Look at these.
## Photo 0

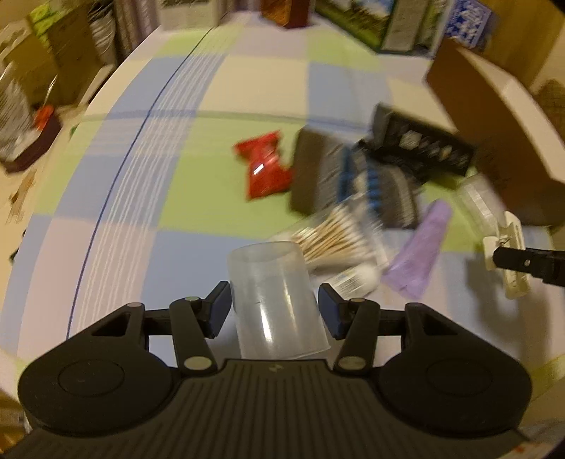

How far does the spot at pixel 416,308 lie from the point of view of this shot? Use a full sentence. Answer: The spot at pixel 416,308 lies at roughly 0.086 metres from the camera.
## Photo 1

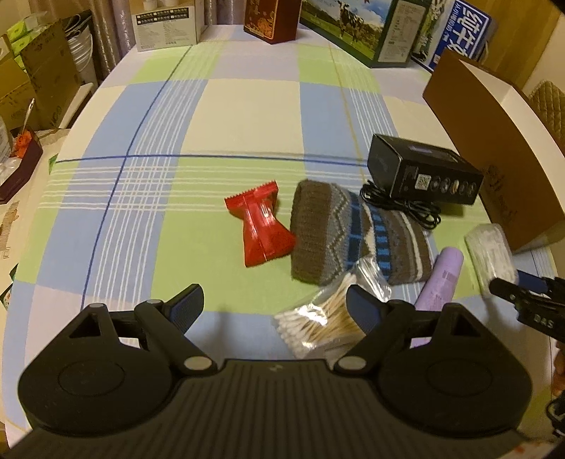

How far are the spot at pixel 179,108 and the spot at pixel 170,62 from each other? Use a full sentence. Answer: The actual distance between the spot at pixel 179,108 and the spot at pixel 170,62 is close to 0.164 metres.
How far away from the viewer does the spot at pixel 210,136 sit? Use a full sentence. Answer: Looking through the camera, the spot at pixel 210,136 is about 0.306 metres away.
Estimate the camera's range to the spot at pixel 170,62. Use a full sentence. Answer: The distance from the camera to the spot at pixel 170,62 is 0.394 metres.
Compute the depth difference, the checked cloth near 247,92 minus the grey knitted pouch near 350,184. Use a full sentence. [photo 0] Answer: Measured from the camera, the checked cloth near 247,92 sits behind the grey knitted pouch near 350,184 by 0.099 metres.
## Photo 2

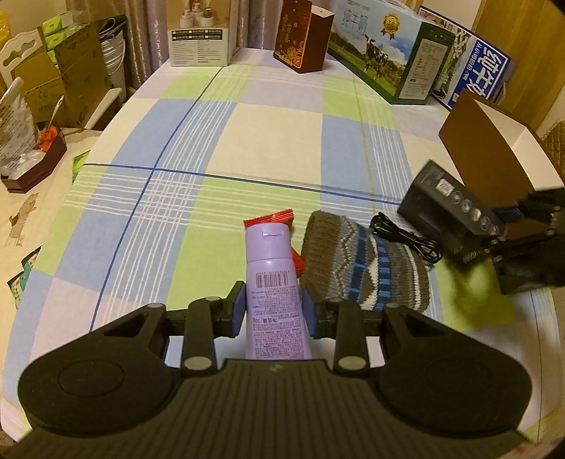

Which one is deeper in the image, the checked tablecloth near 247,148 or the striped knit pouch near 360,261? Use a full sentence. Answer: Of the striped knit pouch near 360,261 and the checked tablecloth near 247,148, the one farther from the camera is the checked tablecloth.
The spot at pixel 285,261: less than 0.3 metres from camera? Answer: yes
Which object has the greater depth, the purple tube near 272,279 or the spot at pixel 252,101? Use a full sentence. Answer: For the purple tube near 272,279 versus the spot at pixel 252,101, the deeper object is the spot at pixel 252,101.
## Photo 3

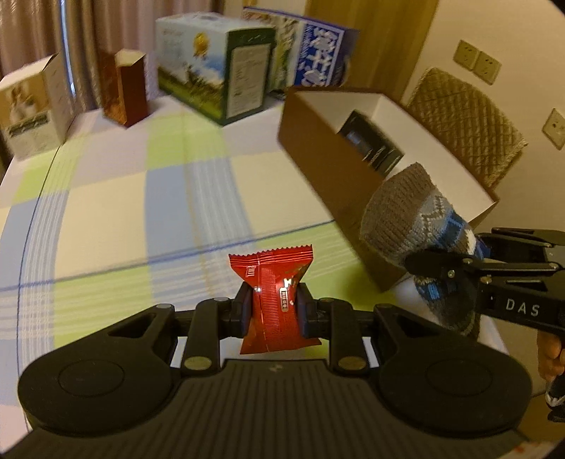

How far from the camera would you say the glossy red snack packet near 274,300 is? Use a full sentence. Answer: From the look of it, the glossy red snack packet near 274,300 is 0.139 metres from the camera.
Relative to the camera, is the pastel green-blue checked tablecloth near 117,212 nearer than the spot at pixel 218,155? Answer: yes
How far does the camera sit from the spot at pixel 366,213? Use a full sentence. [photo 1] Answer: Looking through the camera, the spot at pixel 366,213 is about 0.234 metres away.
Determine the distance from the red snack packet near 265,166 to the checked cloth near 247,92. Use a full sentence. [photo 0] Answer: The distance of the red snack packet near 265,166 from the checked cloth near 247,92 is about 0.166 metres.
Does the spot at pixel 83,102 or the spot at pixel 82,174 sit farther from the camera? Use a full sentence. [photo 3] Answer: Comparing the spot at pixel 83,102 with the spot at pixel 82,174, the object at greater depth is the spot at pixel 83,102.
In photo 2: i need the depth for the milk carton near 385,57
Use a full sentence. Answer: The scene depth at the milk carton near 385,57 is 0.430 metres.
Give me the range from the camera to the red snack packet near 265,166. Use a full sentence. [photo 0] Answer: The red snack packet near 265,166 is at a depth of 0.251 metres.
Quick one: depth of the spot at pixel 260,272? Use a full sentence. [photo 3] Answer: Relative to the camera, the spot at pixel 260,272 sits at a depth of 0.149 metres.
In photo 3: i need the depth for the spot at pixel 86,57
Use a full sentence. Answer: In camera coordinates, the spot at pixel 86,57 has a depth of 0.846 metres.
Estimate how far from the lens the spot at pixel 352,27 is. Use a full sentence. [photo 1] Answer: The spot at pixel 352,27 is at a depth of 0.414 metres.
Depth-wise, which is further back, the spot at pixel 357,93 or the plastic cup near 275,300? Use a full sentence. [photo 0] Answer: Ranking the spot at pixel 357,93 and the plastic cup near 275,300 by depth, the farther comes out as the spot at pixel 357,93.
